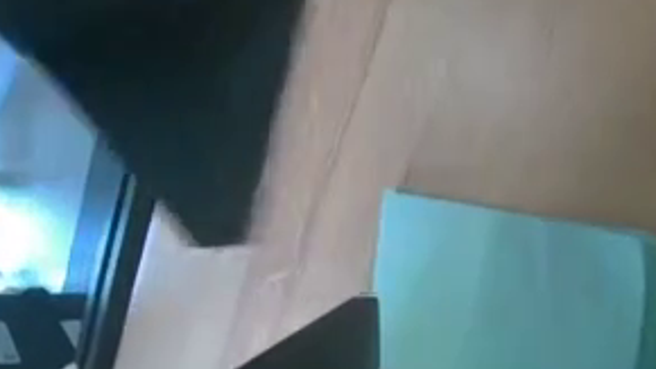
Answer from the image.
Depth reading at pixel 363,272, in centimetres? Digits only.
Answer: 17.7
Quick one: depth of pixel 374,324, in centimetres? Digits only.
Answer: 9.8
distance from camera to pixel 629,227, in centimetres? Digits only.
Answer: 11.9
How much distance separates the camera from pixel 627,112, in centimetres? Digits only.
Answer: 12.2
